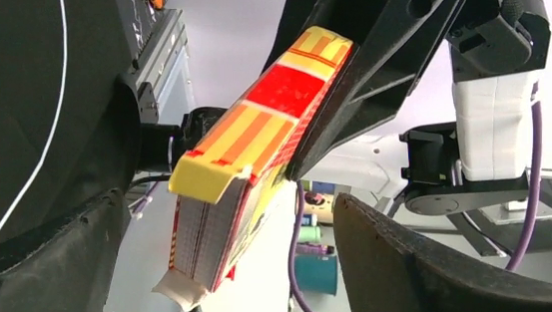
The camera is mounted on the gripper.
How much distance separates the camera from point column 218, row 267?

Point column 218, row 267 sits about 13.6 centimeters away.

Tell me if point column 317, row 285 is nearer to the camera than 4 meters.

yep

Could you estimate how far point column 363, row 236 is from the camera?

Point column 363, row 236 sits about 11.8 centimeters away.

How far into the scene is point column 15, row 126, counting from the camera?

Looks like 31.5 centimeters.

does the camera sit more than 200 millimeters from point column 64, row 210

yep

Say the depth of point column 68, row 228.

10.0 centimeters or so.

